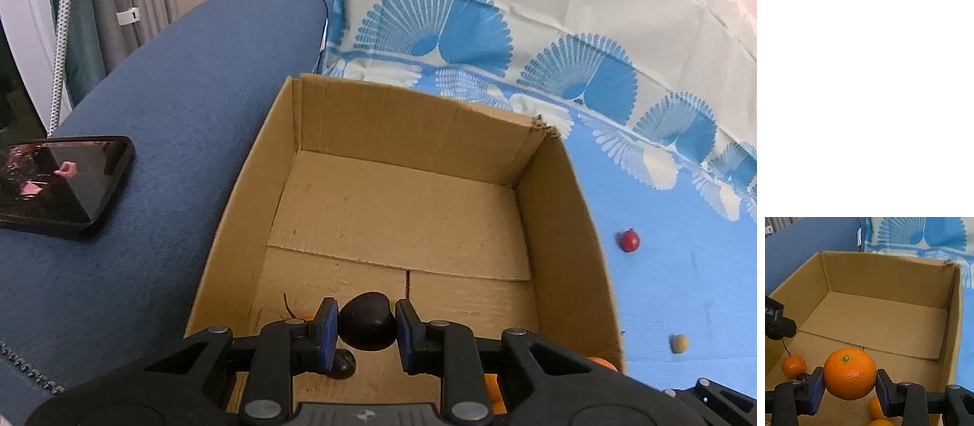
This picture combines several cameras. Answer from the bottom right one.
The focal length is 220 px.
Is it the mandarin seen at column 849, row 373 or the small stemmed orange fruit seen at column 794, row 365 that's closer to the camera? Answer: the mandarin
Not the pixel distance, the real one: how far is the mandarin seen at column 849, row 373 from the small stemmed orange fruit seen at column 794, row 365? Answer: about 21.3 centimeters
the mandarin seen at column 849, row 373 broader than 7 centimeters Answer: no
